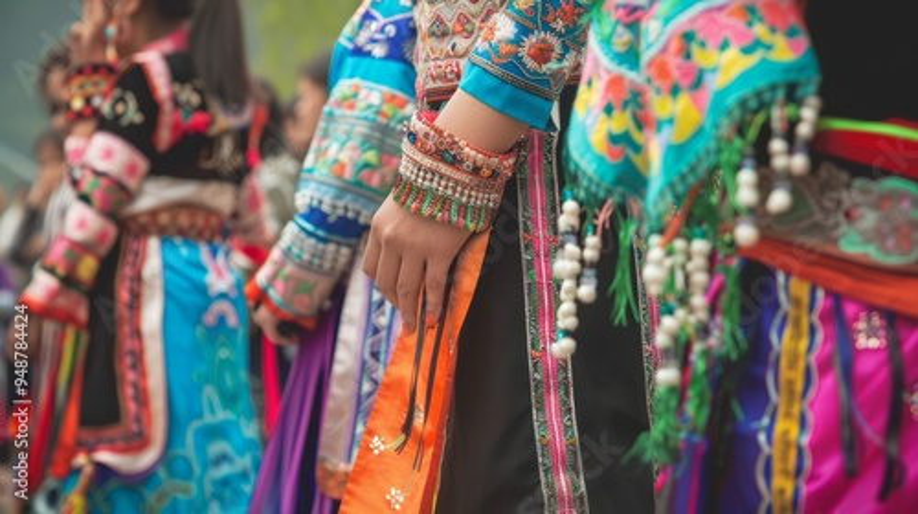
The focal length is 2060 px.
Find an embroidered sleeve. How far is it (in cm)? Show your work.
Pixel: (96, 199)
Endpoints: (52, 316), (144, 72)
Size in pixels = √((144 − 52)² + (316 − 72)²) = 261 px
Actual size ≈ 40.0 cm
Depth = focal length × actual size ÷ size in pixels = 2060 × 40.0 ÷ 261 = 315.7 cm
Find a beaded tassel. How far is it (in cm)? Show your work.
Pixel: (568, 279)
Endpoints: (564, 357), (570, 199)
Size in pixels = √((570 − 564)² + (357 − 199)²) = 158 px
Actual size ≈ 14.0 cm
Depth = focal length × actual size ÷ size in pixels = 2060 × 14.0 ÷ 158 = 182.5 cm
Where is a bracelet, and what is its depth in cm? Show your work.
Pixel: (450, 177)
Endpoints: (403, 147), (498, 204)
Size in pixels = √((498 − 403)² + (204 − 147)²) = 111 px
Actual size ≈ 10.6 cm
Depth = focal length × actual size ÷ size in pixels = 2060 × 10.6 ÷ 111 = 196.7 cm
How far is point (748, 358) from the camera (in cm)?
175.5
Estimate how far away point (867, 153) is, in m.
1.712
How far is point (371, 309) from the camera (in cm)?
244.3
